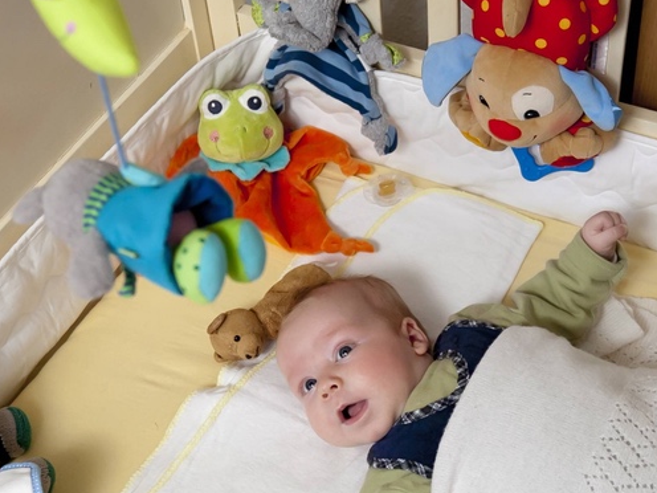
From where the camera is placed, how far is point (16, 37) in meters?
1.44

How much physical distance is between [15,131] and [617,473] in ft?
2.77

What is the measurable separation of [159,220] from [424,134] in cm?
94

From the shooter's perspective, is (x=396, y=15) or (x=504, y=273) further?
(x=396, y=15)

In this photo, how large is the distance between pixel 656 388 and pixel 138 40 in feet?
2.92

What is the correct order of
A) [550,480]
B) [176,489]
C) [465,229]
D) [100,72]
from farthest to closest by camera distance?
[465,229] > [176,489] > [550,480] > [100,72]

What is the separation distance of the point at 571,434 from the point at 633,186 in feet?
1.58

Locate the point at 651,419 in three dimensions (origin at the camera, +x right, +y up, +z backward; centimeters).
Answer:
(35, -19, -122)

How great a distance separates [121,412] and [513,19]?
0.70 metres

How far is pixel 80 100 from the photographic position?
62.3 inches

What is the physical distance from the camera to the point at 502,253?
64.3 inches

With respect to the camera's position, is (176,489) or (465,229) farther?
(465,229)

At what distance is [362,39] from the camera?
166 cm

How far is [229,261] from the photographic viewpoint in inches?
33.1

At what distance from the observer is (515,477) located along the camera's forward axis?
122cm

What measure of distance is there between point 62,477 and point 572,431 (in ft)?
2.09

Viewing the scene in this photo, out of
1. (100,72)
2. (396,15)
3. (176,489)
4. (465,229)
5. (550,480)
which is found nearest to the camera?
(100,72)

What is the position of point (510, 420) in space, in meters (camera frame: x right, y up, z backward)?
(0.20, -0.19, -1.24)

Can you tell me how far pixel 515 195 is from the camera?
169 cm

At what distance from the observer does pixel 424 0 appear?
1959 millimetres

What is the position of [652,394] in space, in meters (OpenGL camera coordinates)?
(0.36, -0.16, -1.25)

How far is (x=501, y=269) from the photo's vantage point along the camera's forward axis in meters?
1.61

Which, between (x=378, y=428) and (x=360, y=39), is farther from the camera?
(x=360, y=39)
